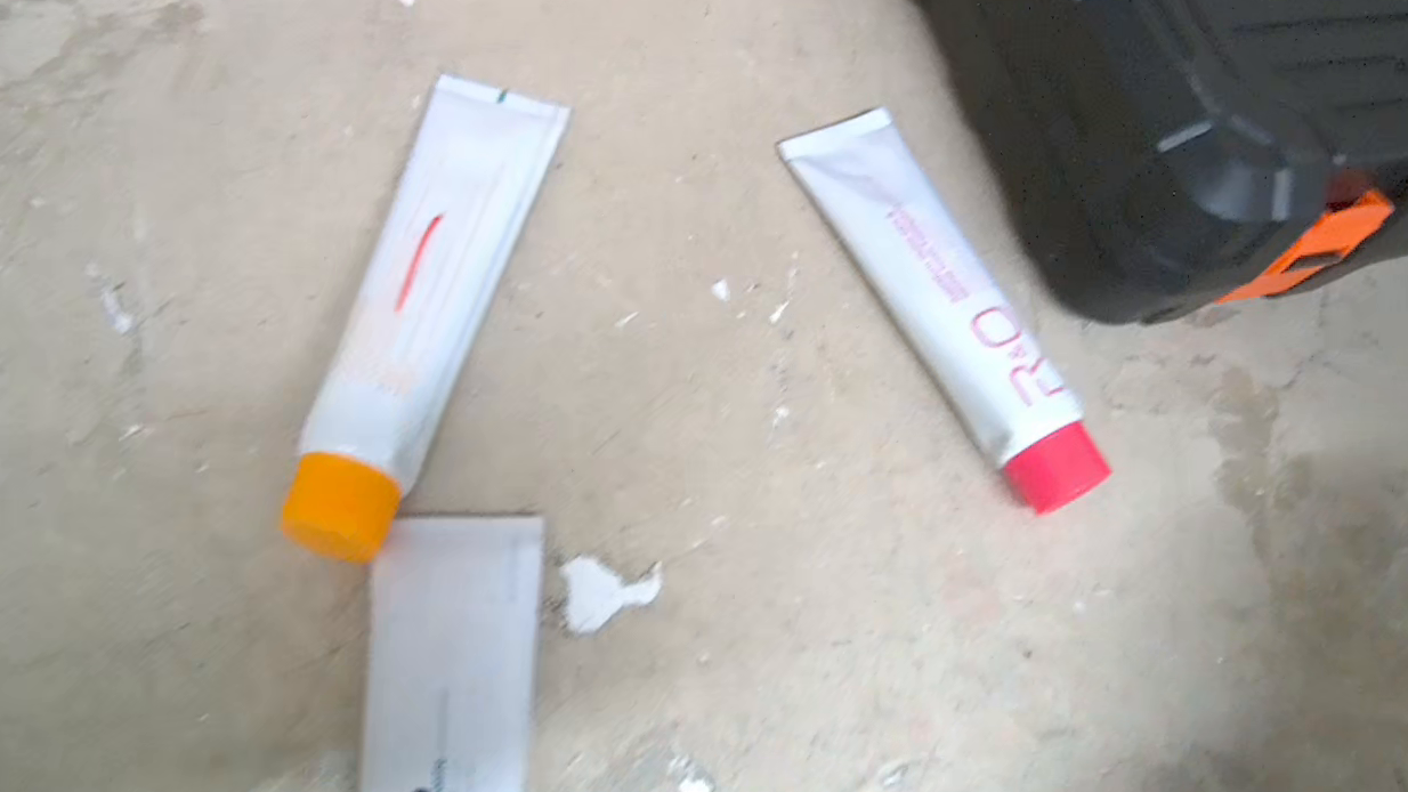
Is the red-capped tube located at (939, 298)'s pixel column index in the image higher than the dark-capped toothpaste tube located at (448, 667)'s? yes
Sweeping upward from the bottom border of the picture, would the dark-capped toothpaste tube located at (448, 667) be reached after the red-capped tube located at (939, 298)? no
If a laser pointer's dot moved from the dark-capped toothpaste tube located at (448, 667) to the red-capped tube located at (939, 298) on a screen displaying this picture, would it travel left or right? right
